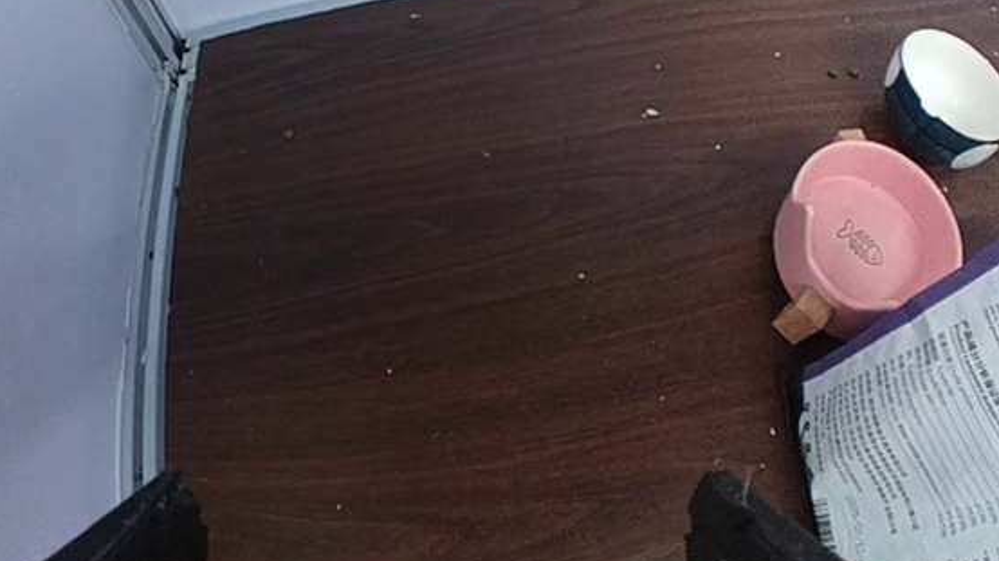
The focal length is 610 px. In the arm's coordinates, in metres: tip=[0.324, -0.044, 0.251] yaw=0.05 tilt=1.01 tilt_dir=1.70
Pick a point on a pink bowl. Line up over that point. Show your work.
Pink bowl: pixel (866, 237)
Spot straight below the gripper: (499, 540)
Gap right in the picture ~ 0.248 m
Gap up in the picture ~ 0.153 m
Picture right, in the arm's axes = (cos(yaw), sin(yaw)) = (cos(0.05), sin(0.05)) = (0.999, 0.050)
Picture up, in the arm's axes = (-sin(yaw), cos(yaw)) = (-0.050, 0.999)
Move = gap right * picture right + gap up * picture up = 0.248 * (0.999, 0.050) + 0.153 * (-0.050, 0.999) = (0.240, 0.165) m
Goal = tip + move = (0.324, -0.044) + (0.240, 0.165) = (0.564, 0.121) m
Distance to move = sqrt(0.240**2 + 0.165**2) = 0.291 m
Lined up to begin with (within 0.02 m)? 0.291 >= 0.02, so no
